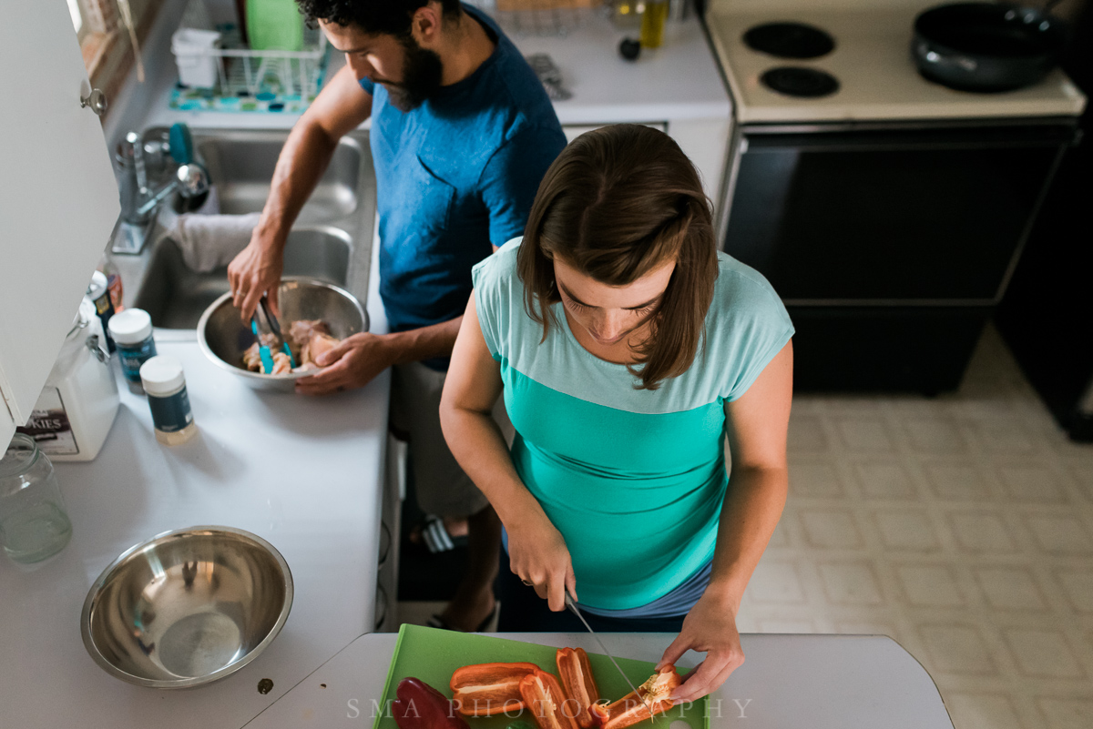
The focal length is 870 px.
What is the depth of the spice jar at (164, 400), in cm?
134.0
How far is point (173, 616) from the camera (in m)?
1.166
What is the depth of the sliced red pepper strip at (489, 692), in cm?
101.7
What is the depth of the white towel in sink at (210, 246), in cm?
188.7
